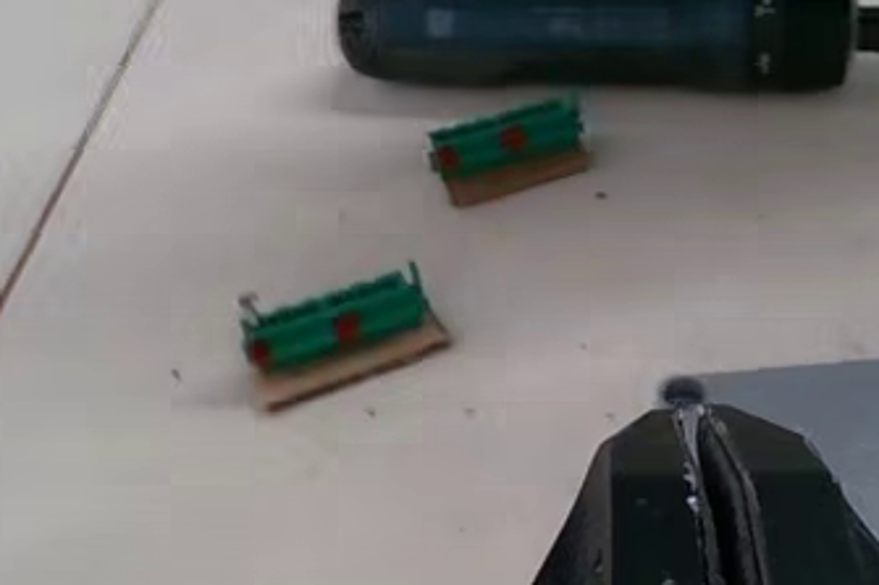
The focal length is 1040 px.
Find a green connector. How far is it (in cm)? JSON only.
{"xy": [541, 129], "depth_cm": 31.9}
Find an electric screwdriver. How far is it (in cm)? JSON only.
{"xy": [785, 30], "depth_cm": 33.2}
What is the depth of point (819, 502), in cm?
7.5
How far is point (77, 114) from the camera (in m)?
0.373
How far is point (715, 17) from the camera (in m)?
0.334
